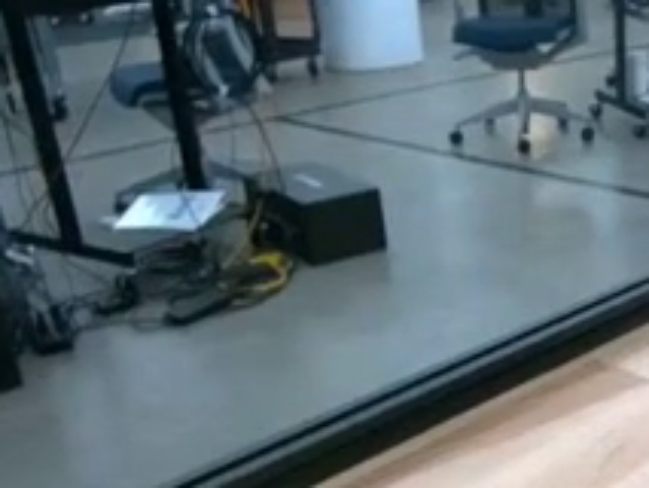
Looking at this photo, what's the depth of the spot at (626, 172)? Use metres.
4.0
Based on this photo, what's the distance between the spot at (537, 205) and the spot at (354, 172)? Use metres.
1.0
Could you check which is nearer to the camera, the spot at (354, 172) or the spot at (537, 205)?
spot at (537, 205)
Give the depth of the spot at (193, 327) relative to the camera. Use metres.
3.0
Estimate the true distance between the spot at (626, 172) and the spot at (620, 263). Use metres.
1.1
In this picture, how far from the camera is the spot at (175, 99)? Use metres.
3.5
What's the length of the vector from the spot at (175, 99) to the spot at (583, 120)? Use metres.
2.0
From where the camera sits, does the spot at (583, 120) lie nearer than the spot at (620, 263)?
no
